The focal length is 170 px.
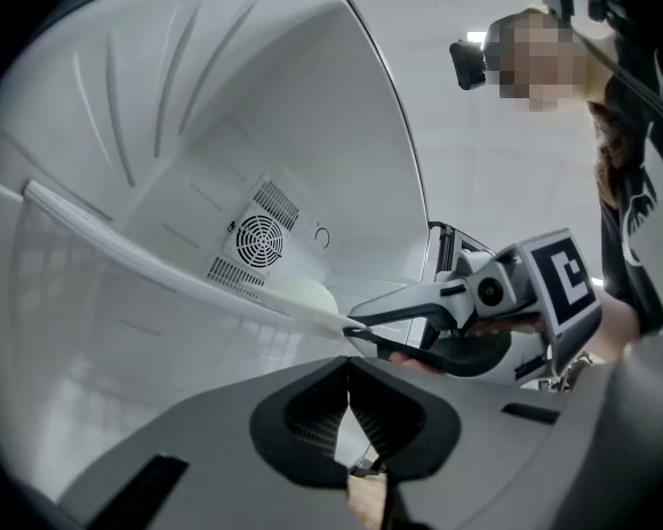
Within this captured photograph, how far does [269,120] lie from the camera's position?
0.638 ft

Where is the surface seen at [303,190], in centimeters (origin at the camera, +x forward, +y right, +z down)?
(30.7, -5.2, -13.9)

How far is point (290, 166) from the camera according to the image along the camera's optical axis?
0.868ft

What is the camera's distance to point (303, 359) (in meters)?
0.312

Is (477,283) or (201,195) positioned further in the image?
(201,195)

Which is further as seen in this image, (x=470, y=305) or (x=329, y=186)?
(x=329, y=186)

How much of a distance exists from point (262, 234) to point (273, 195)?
0.230ft

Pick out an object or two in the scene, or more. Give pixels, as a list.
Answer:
- plate (316,304)

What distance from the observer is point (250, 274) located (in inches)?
9.83

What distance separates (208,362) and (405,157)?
1.277ft

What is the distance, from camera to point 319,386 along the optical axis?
0.072m

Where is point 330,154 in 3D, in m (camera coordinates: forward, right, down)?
(0.225, -0.002, -0.157)

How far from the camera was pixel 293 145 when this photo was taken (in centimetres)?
22.6

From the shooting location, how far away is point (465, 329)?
4.55 inches

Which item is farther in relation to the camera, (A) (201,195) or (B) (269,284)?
(B) (269,284)

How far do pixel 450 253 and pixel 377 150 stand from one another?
0.693ft

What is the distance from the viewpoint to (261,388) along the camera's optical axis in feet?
0.210

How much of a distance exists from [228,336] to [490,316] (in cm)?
30.5
